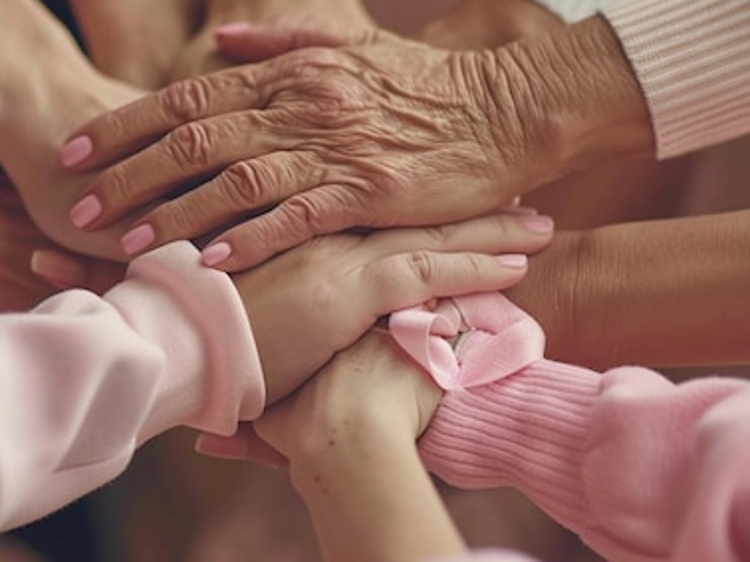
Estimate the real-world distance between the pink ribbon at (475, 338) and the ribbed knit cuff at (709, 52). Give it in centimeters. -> 16.5cm
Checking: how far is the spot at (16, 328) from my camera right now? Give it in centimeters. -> 85.3cm
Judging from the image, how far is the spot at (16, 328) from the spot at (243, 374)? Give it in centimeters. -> 11.8cm
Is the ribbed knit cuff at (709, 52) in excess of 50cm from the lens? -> yes
